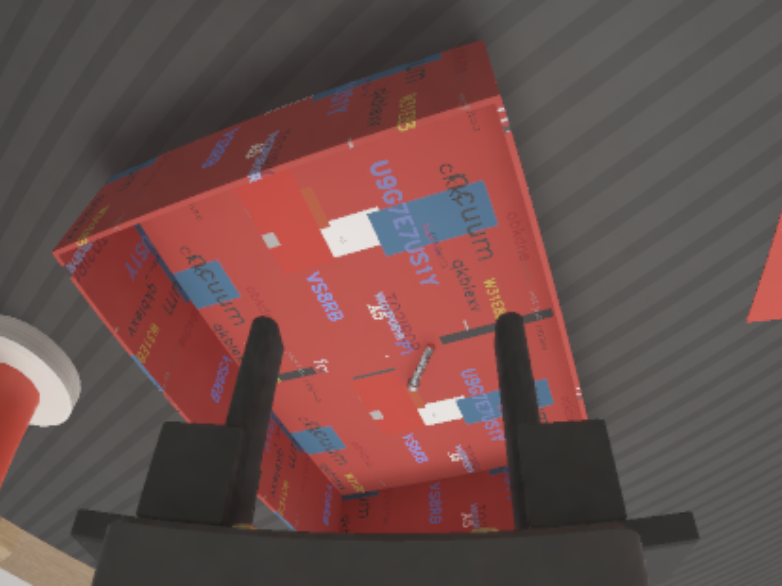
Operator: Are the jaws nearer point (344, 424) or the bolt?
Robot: Closest is the bolt.
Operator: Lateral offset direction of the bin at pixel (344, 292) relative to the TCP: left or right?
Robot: Left.
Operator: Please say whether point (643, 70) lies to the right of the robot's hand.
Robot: Yes.
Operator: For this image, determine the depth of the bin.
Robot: The camera is 30.5 centimeters from the bin.
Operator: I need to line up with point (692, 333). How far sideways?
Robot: Approximately 16.4 centimeters to the right.
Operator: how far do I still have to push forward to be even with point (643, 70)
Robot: 14.0 centimeters.
